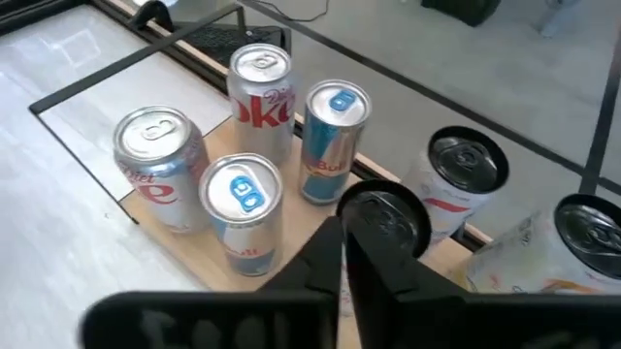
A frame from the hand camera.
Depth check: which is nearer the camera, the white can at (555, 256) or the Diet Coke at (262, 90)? Depth-wise, of the white can at (555, 256) and the Diet Coke at (262, 90), the nearer is the white can.
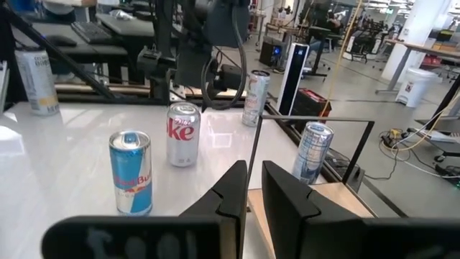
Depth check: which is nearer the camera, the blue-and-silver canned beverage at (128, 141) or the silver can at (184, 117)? Depth-wise, of the blue-and-silver canned beverage at (128, 141) and the silver can at (184, 117), the nearer is the blue-and-silver canned beverage.
